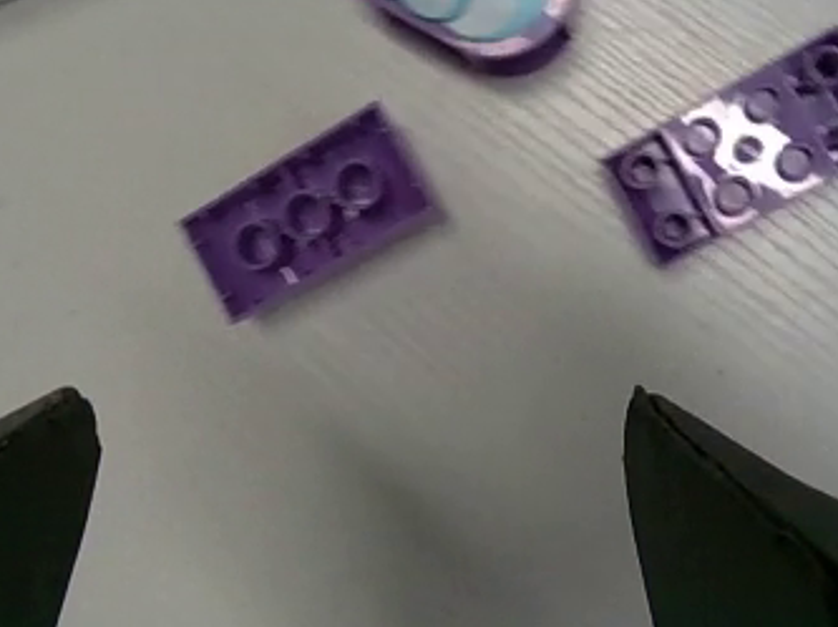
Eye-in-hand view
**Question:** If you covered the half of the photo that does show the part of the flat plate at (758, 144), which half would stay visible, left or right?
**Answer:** Left.

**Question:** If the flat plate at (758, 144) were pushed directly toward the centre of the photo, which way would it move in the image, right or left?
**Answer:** Left.

